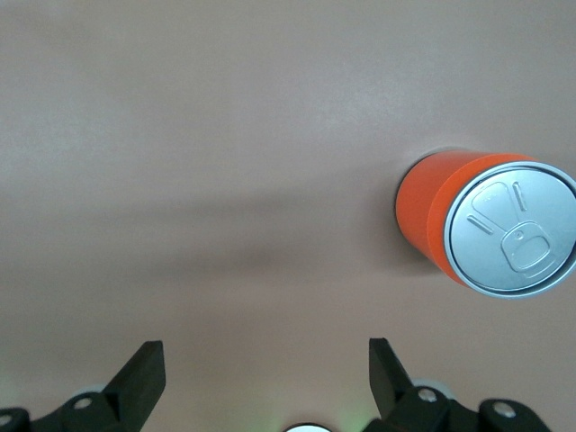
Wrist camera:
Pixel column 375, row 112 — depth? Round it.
It's about 0.58 m away.
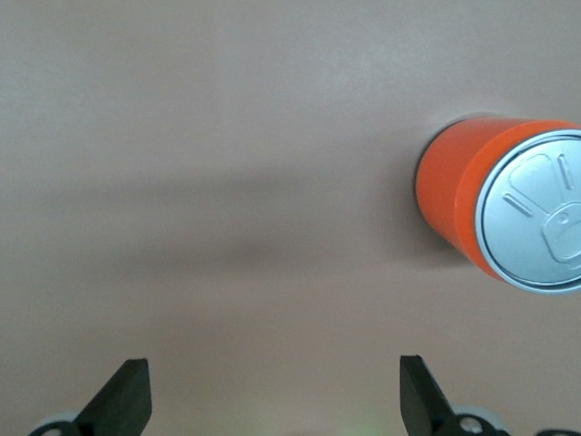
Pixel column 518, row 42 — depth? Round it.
It's about 0.56 m away.
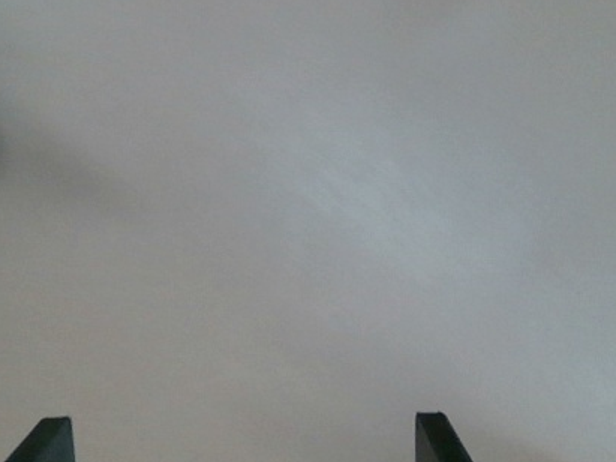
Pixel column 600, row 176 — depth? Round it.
It's about 0.54 m away.
